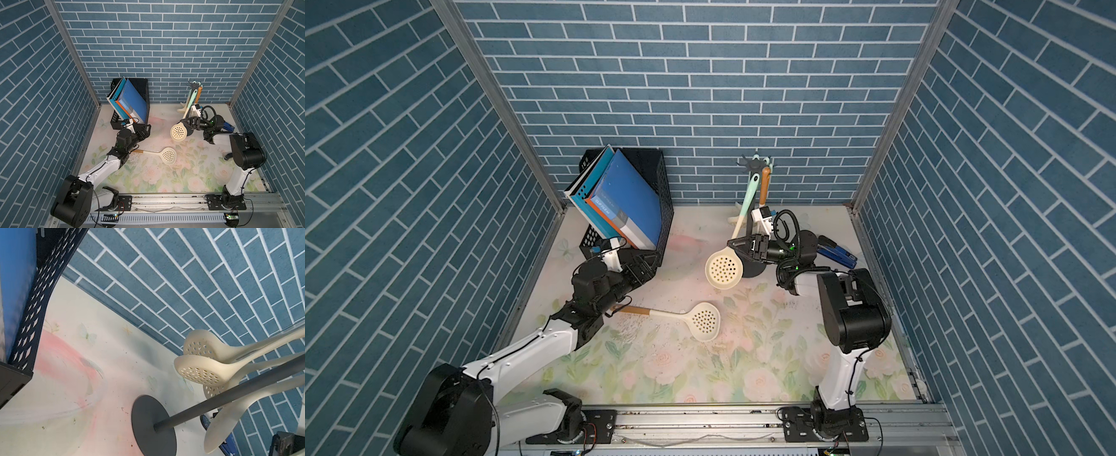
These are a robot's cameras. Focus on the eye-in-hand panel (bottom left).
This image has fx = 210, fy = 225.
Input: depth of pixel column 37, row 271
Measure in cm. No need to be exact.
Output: The camera is 36 cm from pixel column 37, row 271.
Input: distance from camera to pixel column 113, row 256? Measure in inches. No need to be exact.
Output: That's 18 in.
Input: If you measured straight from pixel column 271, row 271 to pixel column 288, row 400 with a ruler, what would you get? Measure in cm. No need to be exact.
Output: They're about 39 cm apart.
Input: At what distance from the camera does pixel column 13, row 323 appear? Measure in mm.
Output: It's roughly 241 mm from the lens.
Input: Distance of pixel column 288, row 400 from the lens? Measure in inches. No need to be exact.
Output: Roughly 28 in.
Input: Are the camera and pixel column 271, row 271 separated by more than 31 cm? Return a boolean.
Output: true
